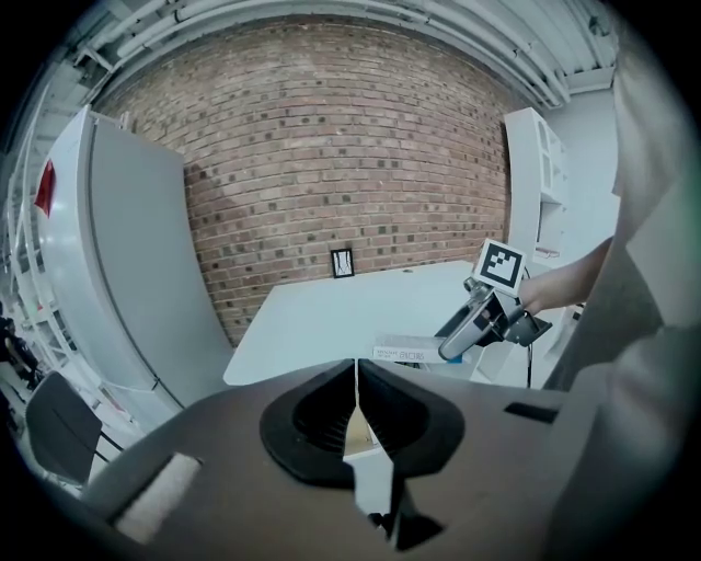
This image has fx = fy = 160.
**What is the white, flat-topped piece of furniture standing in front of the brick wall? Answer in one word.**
Table

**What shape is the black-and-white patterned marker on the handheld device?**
The marker is square.

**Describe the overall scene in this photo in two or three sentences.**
A fisheye view shows a room with a brick wall, a white table and a tall pale cabinet or fridge on the left. On the right, a person's hand holds a gripper-like device with a black-and-white square marker on it. The dark jaws of the camera's own gripper are in the foreground, and white pipes run along the ceiling.

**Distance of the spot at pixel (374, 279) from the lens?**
About 0.834 m.

